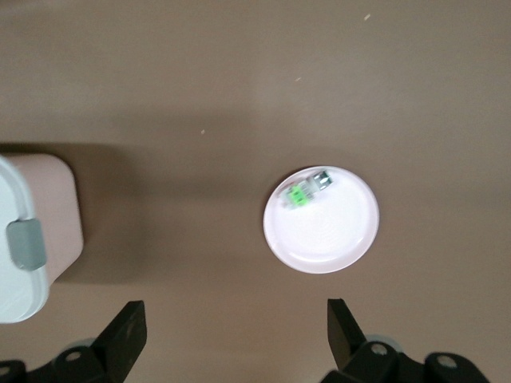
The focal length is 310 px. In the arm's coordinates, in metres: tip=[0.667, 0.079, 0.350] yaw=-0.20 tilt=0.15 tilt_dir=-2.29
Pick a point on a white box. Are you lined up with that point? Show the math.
White box: pixel (32, 240)
Where the gripper would land: (264, 175)
Error right in the picture ≈ -0.285 m
Error up in the picture ≈ -0.051 m
Picture right, in the arm's axes = (cos(yaw), sin(yaw)) = (cos(-0.20), sin(-0.20)) = (0.980, -0.199)
Picture up, in the arm's axes = (-sin(yaw), cos(yaw)) = (0.199, 0.980)
Move = error right · picture right + error up · picture up = -0.285 · (0.980, -0.199) + (-0.051) · (0.199, 0.980) = (-0.289, 0.007) m
Target = tip + move = (0.667, 0.079) + (-0.289, 0.007) = (0.378, 0.086) m
Distance to move = √((-0.289)² + 0.007²) = 0.289 m
Lined up (within 0.02 m)? 0.289 ≥ 0.02, so no
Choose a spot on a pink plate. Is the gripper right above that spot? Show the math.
Pink plate: pixel (321, 221)
Where the gripper would land: (264, 175)
Error right in the picture ≈ 0.094 m
Error up in the picture ≈ -0.077 m
Picture right, in the arm's axes = (cos(yaw), sin(yaw)) = (cos(-0.20), sin(-0.20)) = (0.980, -0.199)
Picture up, in the arm's axes = (-sin(yaw), cos(yaw)) = (0.199, 0.980)
Move = error right · picture right + error up · picture up = 0.094 · (0.980, -0.199) + (-0.077) · (0.199, 0.980) = (0.077, -0.094) m
Target = tip + move = (0.667, 0.079) + (0.077, -0.094) = (0.744, -0.015) m
Distance to move = √(0.077² + (-0.094)²) = 0.122 m
Lined up (within 0.02 m)? 0.122 ≥ 0.02, so no
